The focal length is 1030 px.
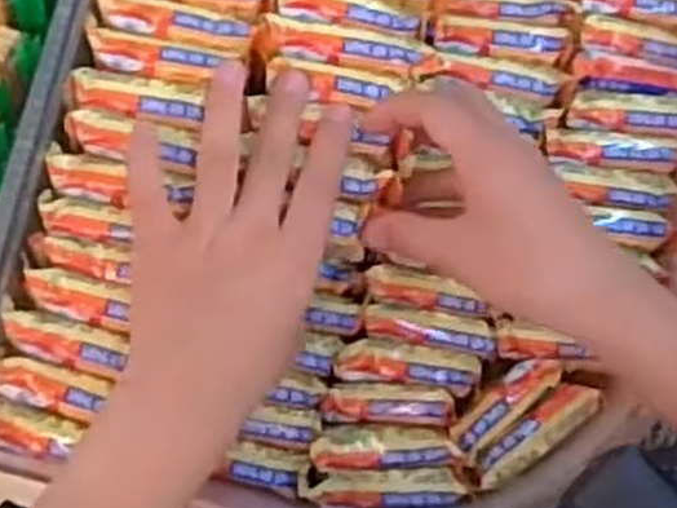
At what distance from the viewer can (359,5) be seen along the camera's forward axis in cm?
46.4

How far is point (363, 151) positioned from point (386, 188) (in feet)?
0.065

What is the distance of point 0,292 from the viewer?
43.9 centimetres

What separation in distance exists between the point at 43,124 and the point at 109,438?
147 millimetres

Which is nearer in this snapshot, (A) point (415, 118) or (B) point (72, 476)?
(B) point (72, 476)

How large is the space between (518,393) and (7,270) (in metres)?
0.241

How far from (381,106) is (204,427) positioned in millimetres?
154

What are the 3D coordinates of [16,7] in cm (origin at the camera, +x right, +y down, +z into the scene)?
(-13.9, -10.7, 44.3)

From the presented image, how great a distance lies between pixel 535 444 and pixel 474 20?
0.209m

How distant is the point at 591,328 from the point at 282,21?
0.193 metres

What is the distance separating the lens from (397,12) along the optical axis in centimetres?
46.4

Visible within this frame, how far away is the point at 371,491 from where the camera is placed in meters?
0.490

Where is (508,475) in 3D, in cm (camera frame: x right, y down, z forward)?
(8.0, 10.3, 48.6)

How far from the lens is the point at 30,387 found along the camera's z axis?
1.483 ft

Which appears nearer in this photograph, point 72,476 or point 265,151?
point 72,476

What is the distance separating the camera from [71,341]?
44.4 centimetres

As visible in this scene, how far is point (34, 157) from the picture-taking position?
0.445 m

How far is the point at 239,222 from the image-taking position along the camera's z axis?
1.393ft

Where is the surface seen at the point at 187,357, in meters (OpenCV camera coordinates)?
(-0.057, 0.039, 0.396)

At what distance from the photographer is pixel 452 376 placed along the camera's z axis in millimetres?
493
